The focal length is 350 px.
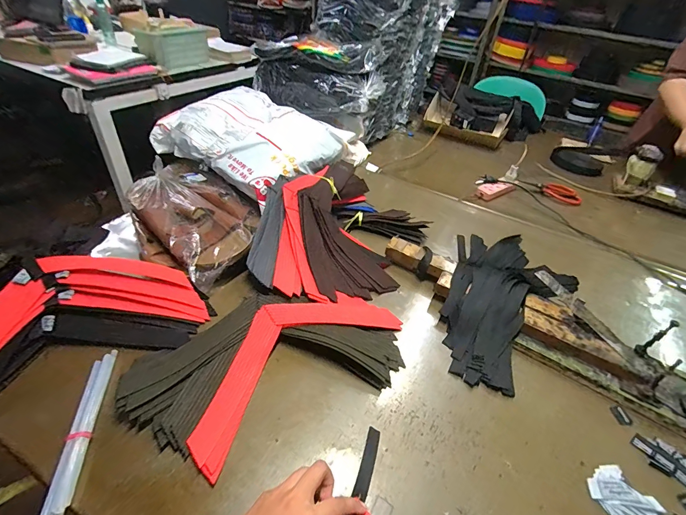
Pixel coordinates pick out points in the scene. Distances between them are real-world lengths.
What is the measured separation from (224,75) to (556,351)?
165.1 centimetres

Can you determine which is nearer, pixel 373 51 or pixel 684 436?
pixel 684 436

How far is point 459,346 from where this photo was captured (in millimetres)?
536

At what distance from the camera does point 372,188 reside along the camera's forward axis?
1.307 m

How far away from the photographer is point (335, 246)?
61.0 centimetres

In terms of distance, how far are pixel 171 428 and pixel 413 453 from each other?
29.2 cm

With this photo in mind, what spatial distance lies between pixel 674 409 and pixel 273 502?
54.6cm

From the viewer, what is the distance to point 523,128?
136.1 cm

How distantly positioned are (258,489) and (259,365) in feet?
0.478

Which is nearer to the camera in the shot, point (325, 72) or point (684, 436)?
point (684, 436)

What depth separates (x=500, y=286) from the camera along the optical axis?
0.569 meters

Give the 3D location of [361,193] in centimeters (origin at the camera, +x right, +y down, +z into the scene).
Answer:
(4.1, -13.9, 75.6)

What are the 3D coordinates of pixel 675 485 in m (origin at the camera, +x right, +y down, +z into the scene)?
(0.406, 0.279, 0.427)

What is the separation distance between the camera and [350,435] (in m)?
0.435

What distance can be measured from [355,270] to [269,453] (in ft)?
1.017

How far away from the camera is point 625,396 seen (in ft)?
1.630

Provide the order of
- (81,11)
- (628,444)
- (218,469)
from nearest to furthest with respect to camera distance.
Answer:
(218,469) → (628,444) → (81,11)

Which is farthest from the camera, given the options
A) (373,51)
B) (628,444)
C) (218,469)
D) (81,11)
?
(81,11)

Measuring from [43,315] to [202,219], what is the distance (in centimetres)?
25.6

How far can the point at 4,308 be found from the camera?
1.479ft

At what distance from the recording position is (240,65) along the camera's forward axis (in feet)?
5.378

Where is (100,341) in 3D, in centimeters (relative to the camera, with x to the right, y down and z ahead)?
(-34.2, 11.9, 49.3)

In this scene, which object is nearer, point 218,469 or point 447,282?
point 218,469
